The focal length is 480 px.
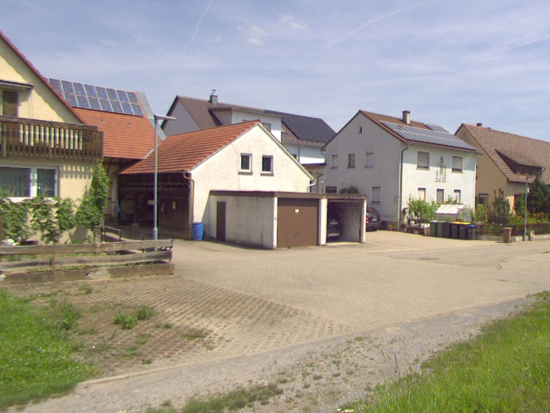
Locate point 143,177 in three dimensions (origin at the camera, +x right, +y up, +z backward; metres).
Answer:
(-8.20, 1.74, -31.48)

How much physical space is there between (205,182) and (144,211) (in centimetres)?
1112

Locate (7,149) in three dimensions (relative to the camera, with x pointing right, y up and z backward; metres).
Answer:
(-9.05, 1.88, -17.57)

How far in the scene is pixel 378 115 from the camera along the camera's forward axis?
39394 mm

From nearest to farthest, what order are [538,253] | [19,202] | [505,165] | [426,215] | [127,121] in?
[19,202]
[538,253]
[426,215]
[127,121]
[505,165]

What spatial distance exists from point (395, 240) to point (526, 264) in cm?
1209

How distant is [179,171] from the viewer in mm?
25829

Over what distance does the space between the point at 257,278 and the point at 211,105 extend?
111 feet

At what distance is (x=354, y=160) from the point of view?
129ft

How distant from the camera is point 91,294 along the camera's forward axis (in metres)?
10.5

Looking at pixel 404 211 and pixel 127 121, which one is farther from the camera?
pixel 127 121

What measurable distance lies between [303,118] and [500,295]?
136ft

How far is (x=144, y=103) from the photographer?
1620 inches

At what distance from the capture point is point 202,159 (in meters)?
26.0

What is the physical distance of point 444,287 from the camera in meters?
11.4

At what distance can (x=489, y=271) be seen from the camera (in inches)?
572

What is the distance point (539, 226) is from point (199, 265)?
1010 inches

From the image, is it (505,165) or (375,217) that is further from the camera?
(505,165)

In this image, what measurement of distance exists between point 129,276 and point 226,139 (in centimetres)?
1526

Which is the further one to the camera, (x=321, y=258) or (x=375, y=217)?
(x=375, y=217)

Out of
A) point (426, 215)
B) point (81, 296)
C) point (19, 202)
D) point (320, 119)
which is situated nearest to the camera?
point (81, 296)

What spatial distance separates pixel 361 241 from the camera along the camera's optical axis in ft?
82.2

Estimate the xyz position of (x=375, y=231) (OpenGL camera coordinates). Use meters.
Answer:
(7.40, -1.77, -34.61)
